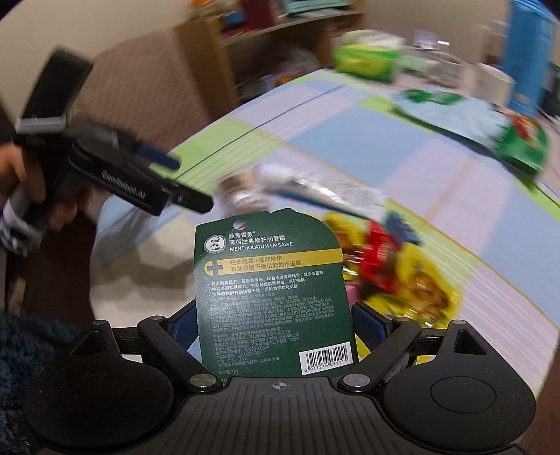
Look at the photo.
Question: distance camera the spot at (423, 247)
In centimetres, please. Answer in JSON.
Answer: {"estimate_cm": 22.6}

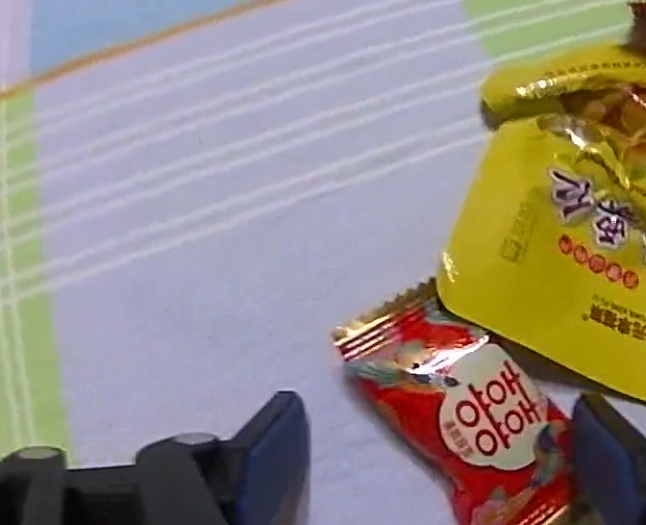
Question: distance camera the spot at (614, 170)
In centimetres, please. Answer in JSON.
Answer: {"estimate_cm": 17.1}

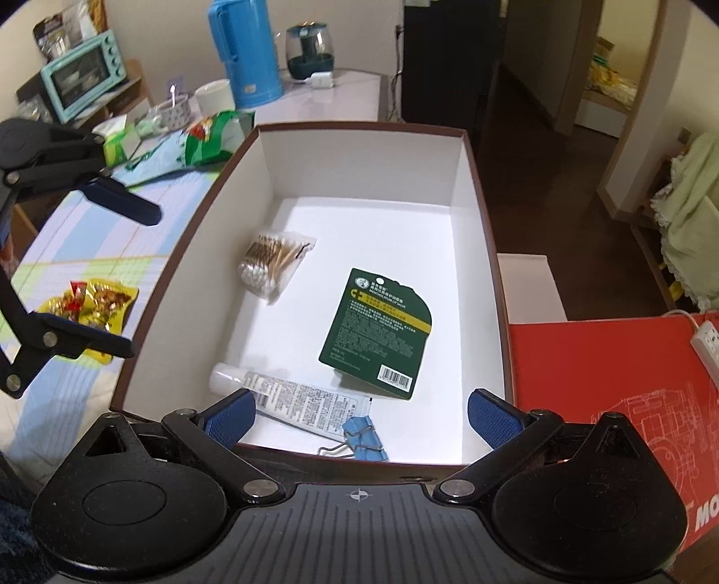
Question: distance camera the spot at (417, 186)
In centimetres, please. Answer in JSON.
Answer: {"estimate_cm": 40.1}

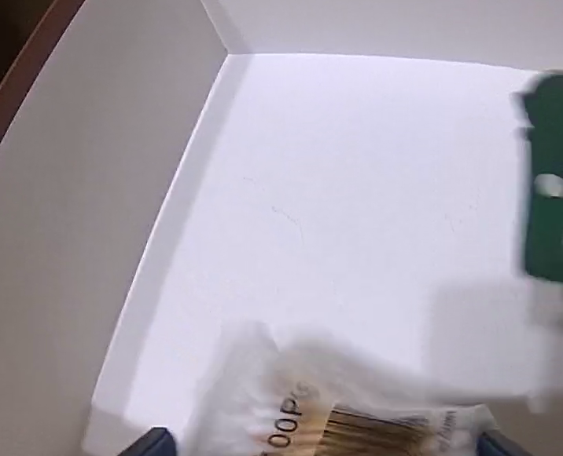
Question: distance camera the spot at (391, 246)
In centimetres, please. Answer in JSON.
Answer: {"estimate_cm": 24.4}

